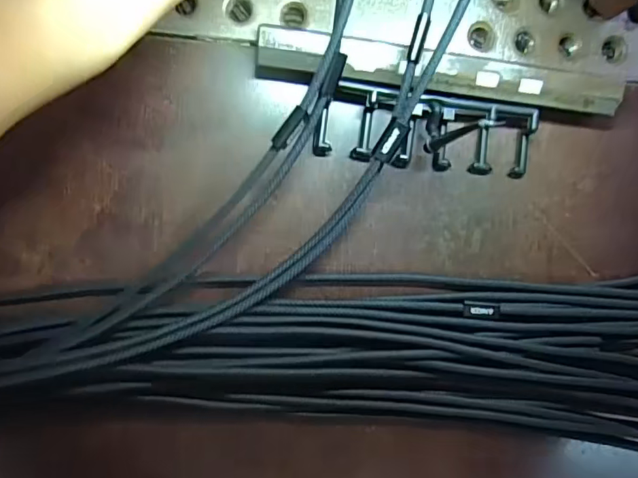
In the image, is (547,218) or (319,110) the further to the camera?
(547,218)

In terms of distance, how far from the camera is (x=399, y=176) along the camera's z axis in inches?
10.17

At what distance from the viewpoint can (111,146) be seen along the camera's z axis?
0.805 feet

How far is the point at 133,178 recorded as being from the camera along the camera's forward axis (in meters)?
0.247

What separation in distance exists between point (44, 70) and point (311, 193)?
131mm

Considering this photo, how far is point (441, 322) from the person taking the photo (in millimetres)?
252

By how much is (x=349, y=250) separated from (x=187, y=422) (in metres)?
0.121

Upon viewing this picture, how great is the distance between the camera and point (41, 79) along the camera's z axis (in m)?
0.155

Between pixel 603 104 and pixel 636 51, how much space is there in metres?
0.049

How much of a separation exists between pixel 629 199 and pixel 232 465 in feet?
0.844

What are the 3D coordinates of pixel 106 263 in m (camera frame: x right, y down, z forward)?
(-0.102, 0.012, 0.248)

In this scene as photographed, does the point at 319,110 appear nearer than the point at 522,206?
Yes

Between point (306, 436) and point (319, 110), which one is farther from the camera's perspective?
point (306, 436)

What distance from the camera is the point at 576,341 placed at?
10.34 inches

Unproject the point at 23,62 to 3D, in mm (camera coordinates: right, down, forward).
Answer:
(-85, -51, 150)

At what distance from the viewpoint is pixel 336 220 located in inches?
9.43

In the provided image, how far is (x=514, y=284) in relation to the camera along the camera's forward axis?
0.264 metres

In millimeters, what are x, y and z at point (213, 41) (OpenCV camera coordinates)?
(-51, -95, 247)

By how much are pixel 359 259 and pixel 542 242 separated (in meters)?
0.100

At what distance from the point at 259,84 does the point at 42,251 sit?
131 mm

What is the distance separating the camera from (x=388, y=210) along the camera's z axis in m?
0.259
